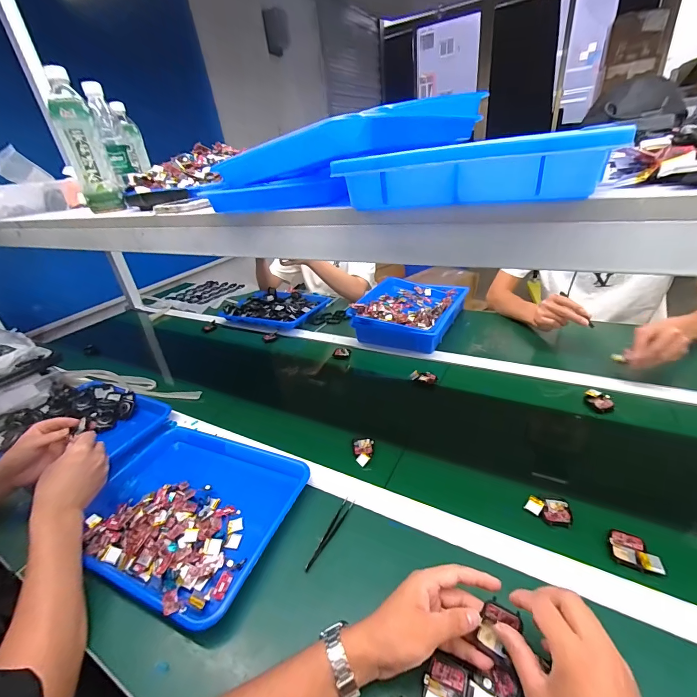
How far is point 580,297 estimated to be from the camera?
0.95m

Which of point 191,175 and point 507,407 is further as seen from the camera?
point 507,407

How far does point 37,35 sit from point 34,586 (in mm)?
1449

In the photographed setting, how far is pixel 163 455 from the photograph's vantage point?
25.50 inches

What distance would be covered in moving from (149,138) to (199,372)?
44.03 inches

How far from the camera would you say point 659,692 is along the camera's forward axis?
338 millimetres

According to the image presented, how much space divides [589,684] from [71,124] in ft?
3.00

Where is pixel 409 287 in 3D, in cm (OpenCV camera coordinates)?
(19.4, -19.4, 110.1)

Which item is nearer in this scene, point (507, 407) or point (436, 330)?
point (436, 330)

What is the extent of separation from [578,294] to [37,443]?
48.39 inches

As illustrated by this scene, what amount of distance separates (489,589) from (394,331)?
0.60m

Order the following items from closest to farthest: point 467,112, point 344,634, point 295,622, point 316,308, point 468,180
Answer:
point 468,180, point 344,634, point 295,622, point 467,112, point 316,308

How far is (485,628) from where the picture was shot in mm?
343

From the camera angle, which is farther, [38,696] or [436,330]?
[436,330]

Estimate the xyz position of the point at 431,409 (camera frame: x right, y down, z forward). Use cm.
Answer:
(32.0, 23.4, 133.1)

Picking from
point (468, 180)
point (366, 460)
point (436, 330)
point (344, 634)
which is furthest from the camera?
point (436, 330)

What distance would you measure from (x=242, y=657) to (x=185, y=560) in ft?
0.48

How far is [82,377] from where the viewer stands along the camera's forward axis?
37.69 inches

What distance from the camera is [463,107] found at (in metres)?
0.47

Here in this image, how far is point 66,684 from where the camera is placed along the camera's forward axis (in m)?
0.38

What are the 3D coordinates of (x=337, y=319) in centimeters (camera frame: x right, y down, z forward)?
(-3.5, -9.4, 110.3)

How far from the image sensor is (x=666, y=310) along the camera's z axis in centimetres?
94.6

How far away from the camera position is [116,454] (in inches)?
25.40
